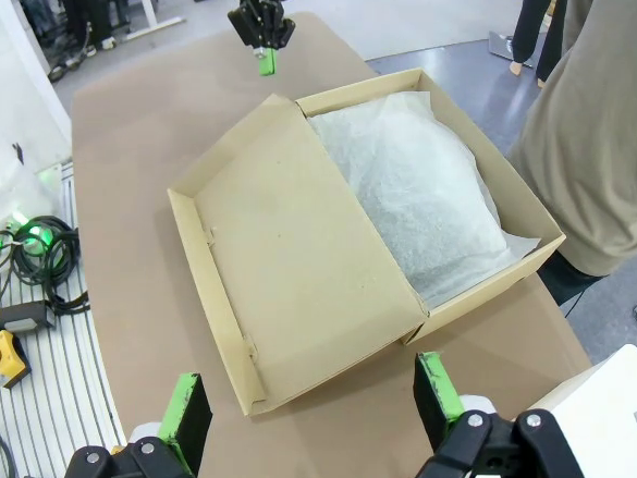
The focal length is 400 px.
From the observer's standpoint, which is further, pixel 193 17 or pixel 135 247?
pixel 193 17

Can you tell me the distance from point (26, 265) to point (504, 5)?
109.32 inches

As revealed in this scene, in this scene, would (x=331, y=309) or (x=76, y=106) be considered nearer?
(x=331, y=309)

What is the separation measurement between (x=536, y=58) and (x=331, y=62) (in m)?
1.741

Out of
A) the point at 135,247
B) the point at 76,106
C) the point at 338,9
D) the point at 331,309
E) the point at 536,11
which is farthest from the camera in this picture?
the point at 338,9

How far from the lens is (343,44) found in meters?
0.713

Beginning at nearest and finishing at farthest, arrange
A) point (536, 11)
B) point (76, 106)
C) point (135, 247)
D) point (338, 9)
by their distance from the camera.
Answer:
point (135, 247), point (76, 106), point (536, 11), point (338, 9)

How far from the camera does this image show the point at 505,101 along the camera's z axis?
166.8 centimetres

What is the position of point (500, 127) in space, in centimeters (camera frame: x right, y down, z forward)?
(81.2, -49.4, 160.2)

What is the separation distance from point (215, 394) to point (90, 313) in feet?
0.869

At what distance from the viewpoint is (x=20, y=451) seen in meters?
0.433

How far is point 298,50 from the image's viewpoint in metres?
0.723

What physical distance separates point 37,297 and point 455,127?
0.704 metres

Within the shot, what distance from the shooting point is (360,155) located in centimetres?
45.5

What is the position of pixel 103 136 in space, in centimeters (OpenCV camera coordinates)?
(-42.0, -20.3, 68.7)

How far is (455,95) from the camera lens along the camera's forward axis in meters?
1.724

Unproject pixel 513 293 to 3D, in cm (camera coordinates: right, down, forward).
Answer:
(24.0, 6.6, 44.6)

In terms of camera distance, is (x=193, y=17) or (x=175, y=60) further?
(x=193, y=17)

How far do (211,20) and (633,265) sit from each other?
8.492 feet

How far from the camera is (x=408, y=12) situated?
6.930 feet

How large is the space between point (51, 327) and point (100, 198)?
233 mm

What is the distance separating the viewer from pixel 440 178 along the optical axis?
446 mm

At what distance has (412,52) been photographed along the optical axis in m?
1.913
